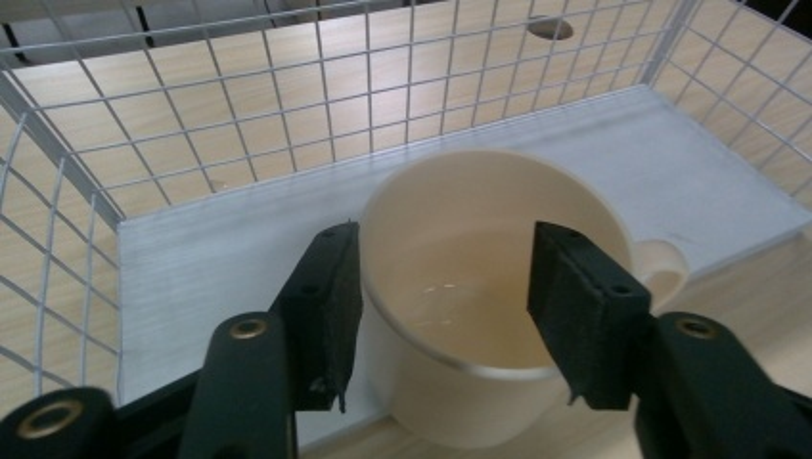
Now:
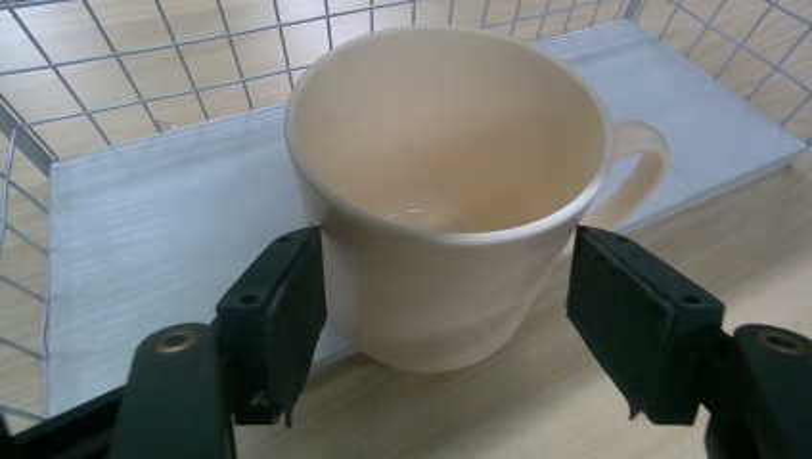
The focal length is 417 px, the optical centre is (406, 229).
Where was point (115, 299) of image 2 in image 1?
[178, 354]
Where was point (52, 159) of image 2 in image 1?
[120, 217]
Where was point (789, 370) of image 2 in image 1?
on the gripper
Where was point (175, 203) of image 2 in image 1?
[228, 263]
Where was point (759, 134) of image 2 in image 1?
[770, 205]
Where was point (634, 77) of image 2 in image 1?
[651, 144]
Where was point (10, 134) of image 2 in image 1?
[90, 200]
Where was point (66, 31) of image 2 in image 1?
[127, 88]
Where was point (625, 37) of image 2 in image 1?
[642, 102]
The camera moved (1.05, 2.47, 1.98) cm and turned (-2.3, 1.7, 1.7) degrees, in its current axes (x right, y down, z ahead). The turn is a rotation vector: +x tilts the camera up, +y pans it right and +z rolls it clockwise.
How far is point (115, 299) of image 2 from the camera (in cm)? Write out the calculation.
Same point in image 1: (178, 354)
Lens distortion: small
With the camera's turn undone = (178, 354) rotated by (2.3, -1.7, -1.7) degrees = (168, 345)
Disparity in x = 168 - 115 = 53 px
Pixels from centre = 168 - 406 = -238 px
Depth = (focal length * move right - pixels from centre * move ahead) / disparity = (417 * 1.05 - (-238) * 1.98) / 53 = (437.85 - (-471.24)) / 53 = 909.09 / 53 = 17.2 cm
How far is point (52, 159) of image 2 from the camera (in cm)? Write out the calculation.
Same point in image 1: (120, 217)
Lens distortion: small
With the camera's turn undone = (120, 217) rotated by (2.3, -1.7, -1.7) degrees = (100, 209)
Disparity in y = 209 - 159 = 50 px
Pixels from centre = 209 - 229 = -20 px
Depth = (focal length * move down - pixels from centre * move ahead) / disparity = (417 * 2.47 - (-20) * 1.98) / 50 = (1029.99 - (-39.6)) / 50 = 1069.59 / 50 = 21.4 cm
